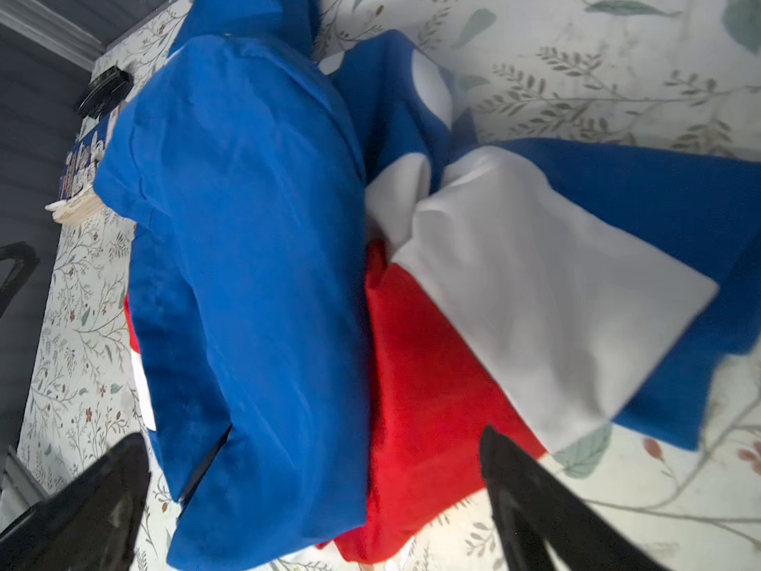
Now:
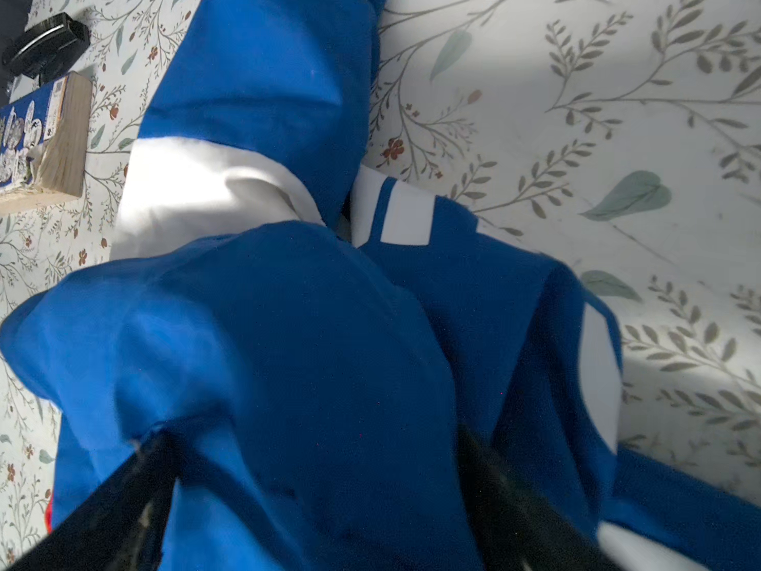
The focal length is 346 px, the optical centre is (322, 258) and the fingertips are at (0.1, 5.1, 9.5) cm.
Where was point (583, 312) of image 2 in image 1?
[412, 53]
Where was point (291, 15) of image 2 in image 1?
out of view
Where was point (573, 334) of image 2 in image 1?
[409, 66]
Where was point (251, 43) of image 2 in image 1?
out of view
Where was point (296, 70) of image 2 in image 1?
[255, 1]
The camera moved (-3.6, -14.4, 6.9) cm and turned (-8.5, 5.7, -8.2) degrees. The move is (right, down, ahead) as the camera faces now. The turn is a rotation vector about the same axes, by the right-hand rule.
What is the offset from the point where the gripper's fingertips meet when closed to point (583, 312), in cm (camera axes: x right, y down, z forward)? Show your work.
Match in image 1: (412, 53)
Lens distortion: small, but non-square pixels can throw off triangulation
Depth ≈ 11.0 cm
Right of the camera = (x - centre x) * depth / focal length = (583 - 322) * 11.0 / 346 = 8.3 cm
Down from the camera = (y - centre y) * depth / focal length = (312 - 258) * 11.0 / 346 = 1.7 cm
From the fingertips = (right, down, depth) - fingertips = (8.3, 1.7, 11.0) - (0.1, 5.1, 9.5) = (8.2, -3.4, 1.5) cm
Would the fingertips close on that exact spot? no
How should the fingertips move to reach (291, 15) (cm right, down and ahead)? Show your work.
Match in image 1: out of view, so can't triangulate
Depth ≈ 14.9 cm
Right of the camera ≈ -1.3 cm
Down from the camera ≈ -9.8 cm
From the fingertips = (right, down, depth) - fingertips = (-1.3, -9.8, 14.9) - (0.1, 5.1, 9.5) = (-1.4, -14.9, 5.4) cm
Would the fingertips close on that exact spot? no
